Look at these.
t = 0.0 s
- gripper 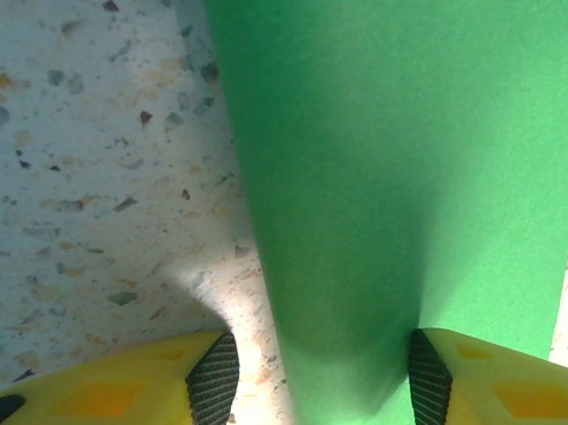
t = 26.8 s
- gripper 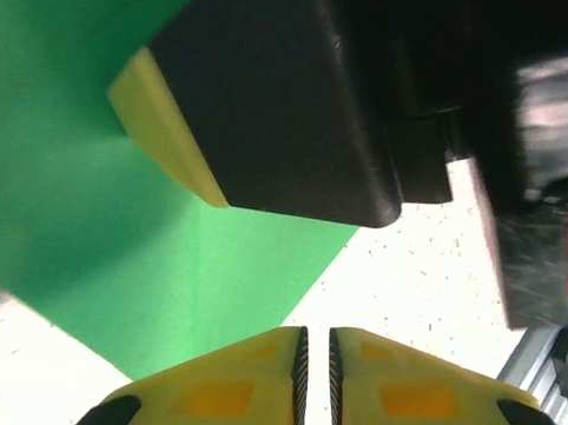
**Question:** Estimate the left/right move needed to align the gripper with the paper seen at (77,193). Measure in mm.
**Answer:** left: 59

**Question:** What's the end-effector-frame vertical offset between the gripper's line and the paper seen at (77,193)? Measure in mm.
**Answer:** up: 19

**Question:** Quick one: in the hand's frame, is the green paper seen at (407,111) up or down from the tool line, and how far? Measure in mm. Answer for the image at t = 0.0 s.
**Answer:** up: 47

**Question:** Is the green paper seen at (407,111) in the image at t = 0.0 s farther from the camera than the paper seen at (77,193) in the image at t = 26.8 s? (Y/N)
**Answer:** N

